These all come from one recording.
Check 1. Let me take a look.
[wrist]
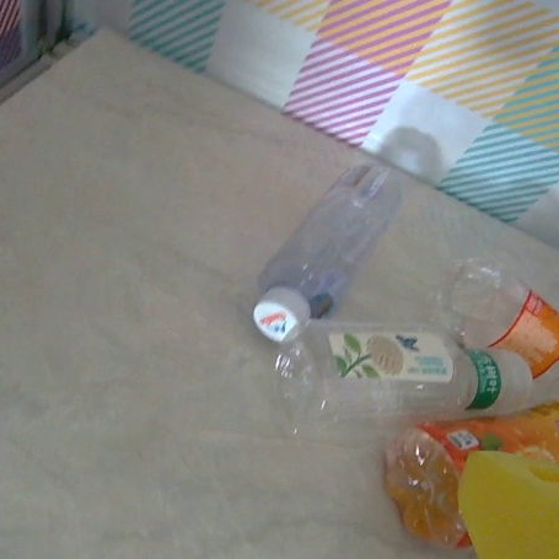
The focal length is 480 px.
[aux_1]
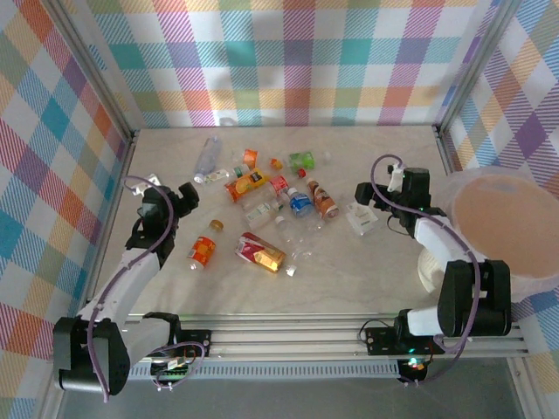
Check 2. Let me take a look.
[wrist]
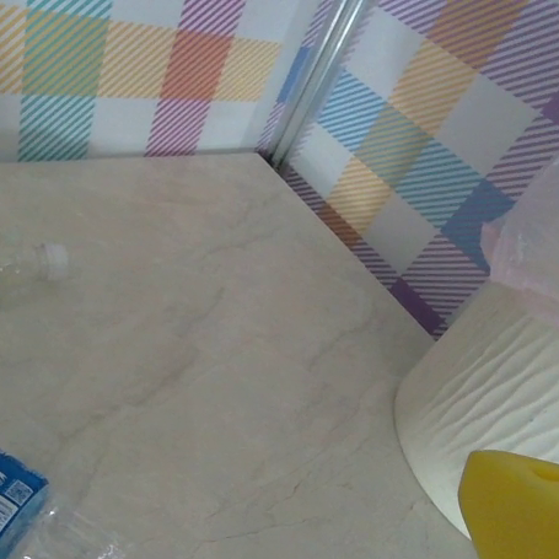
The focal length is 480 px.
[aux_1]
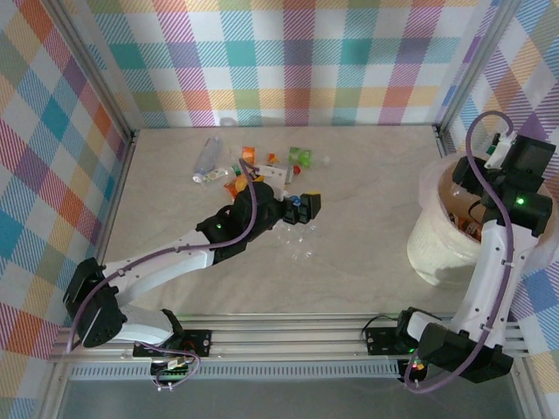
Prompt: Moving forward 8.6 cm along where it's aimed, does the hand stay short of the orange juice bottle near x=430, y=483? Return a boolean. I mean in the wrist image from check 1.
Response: true

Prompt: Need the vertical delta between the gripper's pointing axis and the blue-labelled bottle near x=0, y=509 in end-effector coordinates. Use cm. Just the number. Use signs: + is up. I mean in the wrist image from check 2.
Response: -14.3

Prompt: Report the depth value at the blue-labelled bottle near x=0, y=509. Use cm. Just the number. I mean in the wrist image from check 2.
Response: 25.7

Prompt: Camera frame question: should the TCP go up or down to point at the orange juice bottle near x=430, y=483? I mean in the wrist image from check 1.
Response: down

